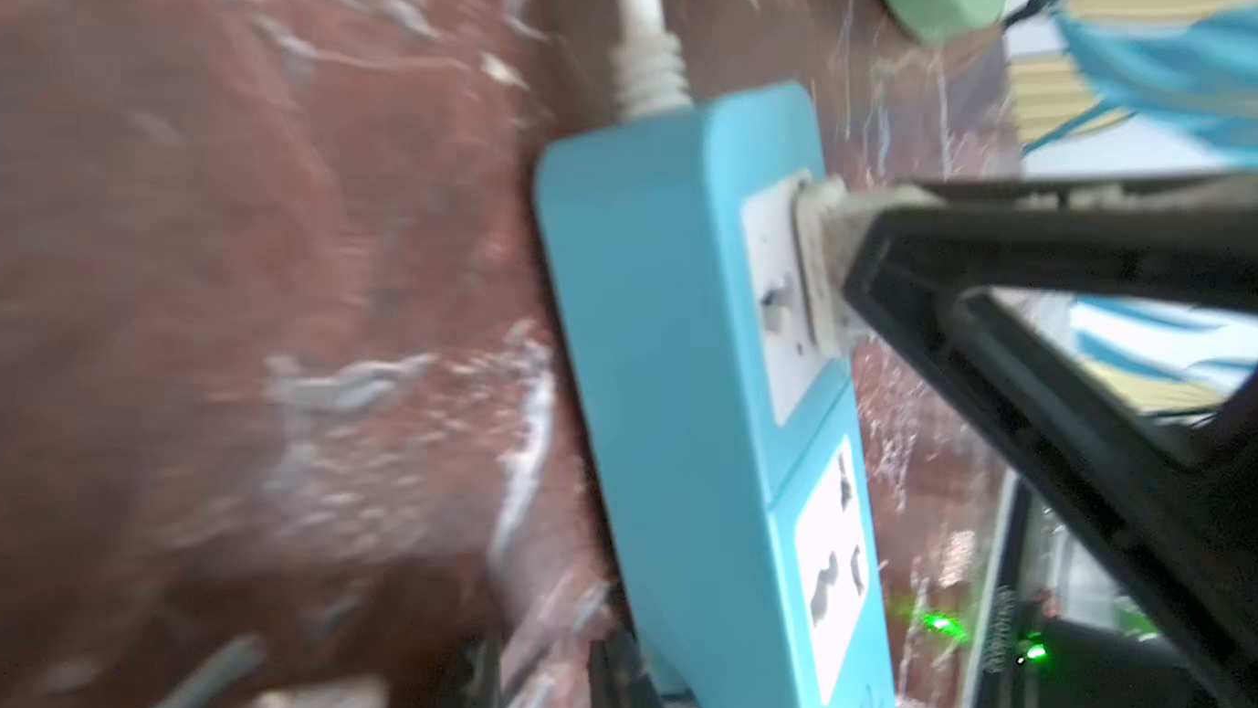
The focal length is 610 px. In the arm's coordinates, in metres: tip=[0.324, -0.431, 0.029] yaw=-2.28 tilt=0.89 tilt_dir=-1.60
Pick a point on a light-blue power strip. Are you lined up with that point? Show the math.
Light-blue power strip: pixel (723, 422)
Spot straight below the gripper: (502, 635)
Offset right in the picture ≈ 0.018 m
Offset up in the picture ≈ 0.034 m
Picture right, in the arm's axes = (cos(yaw), sin(yaw)) = (cos(-2.28), sin(-2.28)) = (-0.651, -0.759)
Picture up, in the arm's axes = (-sin(yaw), cos(yaw)) = (0.759, -0.651)
Move = offset right * picture right + offset up * picture up = 0.018 * (-0.651, -0.759) + 0.034 * (0.759, -0.651) = (0.014, -0.036) m
New position = tip + move = (0.324, -0.431) + (0.014, -0.036) = (0.338, -0.467) m
Distance to move = sqrt(0.014^2 + (-0.036)^2) = 0.039 m
Lined up (within 0.02 m)? 0.039 >= 0.02, so no
